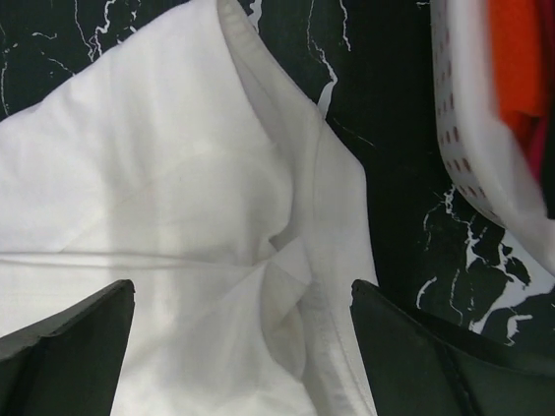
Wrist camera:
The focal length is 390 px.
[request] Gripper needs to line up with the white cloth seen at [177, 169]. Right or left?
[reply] left
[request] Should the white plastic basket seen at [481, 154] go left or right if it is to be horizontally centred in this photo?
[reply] left
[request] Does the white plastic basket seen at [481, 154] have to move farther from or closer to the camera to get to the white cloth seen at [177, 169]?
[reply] farther
